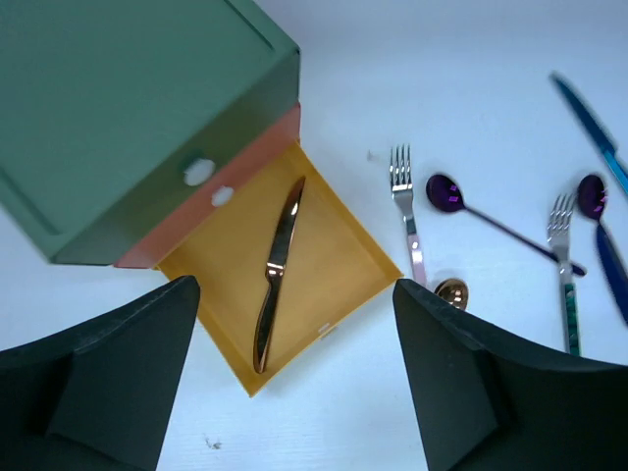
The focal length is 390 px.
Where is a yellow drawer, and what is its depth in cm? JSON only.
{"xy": [339, 269], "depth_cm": 42.3}
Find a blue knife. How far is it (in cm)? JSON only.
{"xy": [601, 137], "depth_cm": 44.5}
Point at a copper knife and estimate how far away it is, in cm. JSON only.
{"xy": [276, 265], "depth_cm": 41.8}
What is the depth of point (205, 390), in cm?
40.8
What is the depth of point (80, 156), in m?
0.210
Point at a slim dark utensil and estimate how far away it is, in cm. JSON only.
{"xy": [592, 191], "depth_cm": 41.8}
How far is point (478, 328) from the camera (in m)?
0.093
